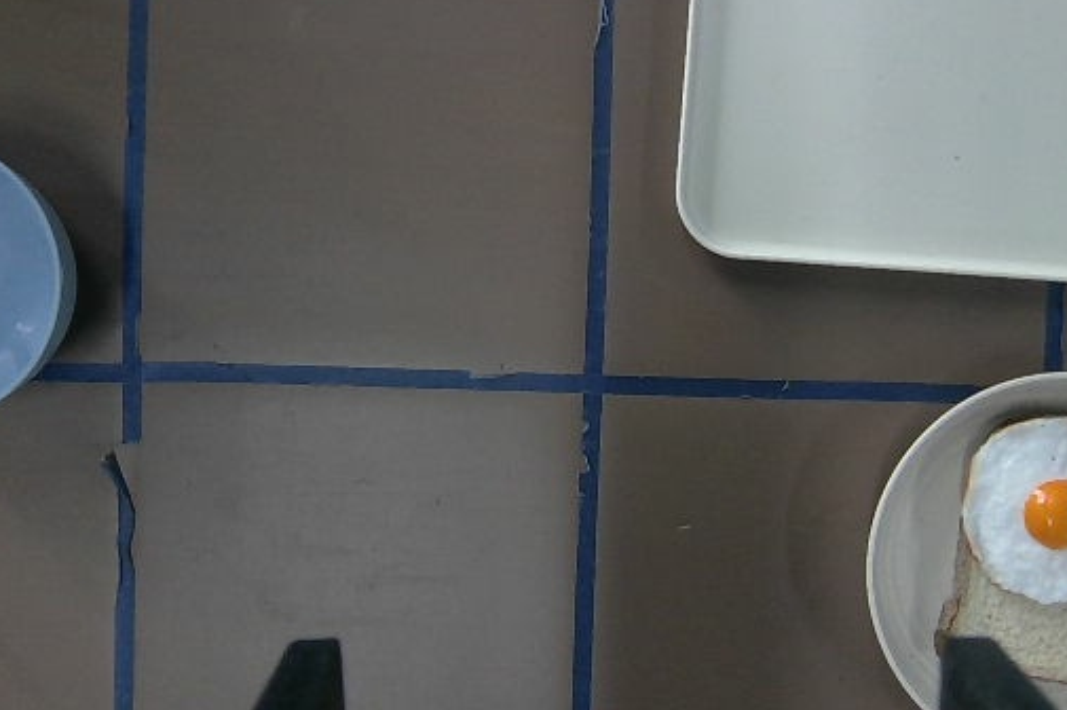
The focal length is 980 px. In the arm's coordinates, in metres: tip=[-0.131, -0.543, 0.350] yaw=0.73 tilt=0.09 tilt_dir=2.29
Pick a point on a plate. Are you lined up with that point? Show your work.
Plate: pixel (911, 552)
Going straight down, the gripper lands at: (580, 409)
Error right in the image ≈ 0.170 m
Error up in the image ≈ -0.074 m
Image right, in the arm's axes = (cos(yaw), sin(yaw)) = (cos(0.73), sin(0.73)) = (0.745, 0.667)
Image up, in the arm's axes = (-sin(yaw), cos(yaw)) = (-0.667, 0.745)
Move = error right · image right + error up · image up = 0.170 · (0.745, 0.667) + (-0.074) · (-0.667, 0.745) = (0.176, 0.058) m
Target = tip + move = (-0.131, -0.543) + (0.176, 0.058) = (0.045, -0.485) m
Distance to move = √(0.176² + 0.058²) = 0.185 m
Lined up (within 0.02 m)? 0.185 ≥ 0.02, so no
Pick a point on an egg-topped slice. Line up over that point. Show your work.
Egg-topped slice: pixel (1055, 493)
Going straight down, the gripper lands at: (580, 409)
Error right in the image ≈ 0.233 m
Error up in the image ≈ -0.039 m
Image right, in the arm's axes = (cos(yaw), sin(yaw)) = (cos(0.73), sin(0.73)) = (0.745, 0.667)
Image up, in the arm's axes = (-sin(yaw), cos(yaw)) = (-0.667, 0.745)
Move = error right · image right + error up · image up = 0.233 · (0.745, 0.667) + (-0.039) · (-0.667, 0.745) = (0.200, 0.126) m
Target = tip + move = (-0.131, -0.543) + (0.200, 0.126) = (0.069, -0.417) m
Distance to move = √(0.200² + 0.126²) = 0.236 m
Lined up already (within 0.02 m)? 0.236 ≥ 0.02, so no
